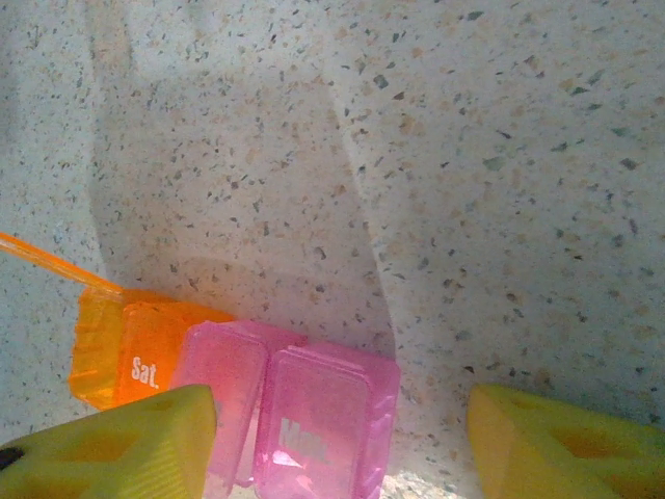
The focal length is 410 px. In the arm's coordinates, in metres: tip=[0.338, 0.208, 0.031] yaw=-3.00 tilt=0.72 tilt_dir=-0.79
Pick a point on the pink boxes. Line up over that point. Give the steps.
Pink boxes: pixel (312, 411)
Where the gripper would land: (340, 404)
Error right in the image ≈ -0.006 m
Error up in the image ≈ -0.001 m
Image right, in the arm's axes = (cos(yaw), sin(yaw)) = (cos(-3.00), sin(-3.00)) = (-0.990, -0.141)
Image up, in the arm's axes = (-sin(yaw), cos(yaw)) = (0.141, -0.990)
Move = error right * image right + error up * image up = -0.006 * (-0.990, -0.141) + (-0.001) * (0.141, -0.990) = (0.006, 0.002) m
New position = tip + move = (0.338, 0.208) + (0.006, 0.002) = (0.344, 0.210) m
Length of the move = sqrt(0.006^2 + 0.002^2) = 0.006 m
Lined up before the move (within 0.02 m)? 0.006 < 0.02, so yes
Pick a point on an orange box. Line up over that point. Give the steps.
Orange box: pixel (131, 359)
Where the gripper would land: (340, 404)
Error right in the image ≈ -0.071 m
Error up in the image ≈ 0.006 m
Image right, in the arm's axes = (cos(yaw), sin(yaw)) = (cos(-3.00), sin(-3.00)) = (-0.990, -0.141)
Image up, in the arm's axes = (-sin(yaw), cos(yaw)) = (0.141, -0.990)
Move = error right * image right + error up * image up = -0.071 * (-0.990, -0.141) + 0.006 * (0.141, -0.990) = (0.071, 0.004) m
New position = tip + move = (0.338, 0.208) + (0.071, 0.004) = (0.409, 0.212) m
Length of the move = sqrt(0.071^2 + 0.004^2) = 0.071 m
Lined up before the move (within 0.02 m)? 0.071 >= 0.02, so no
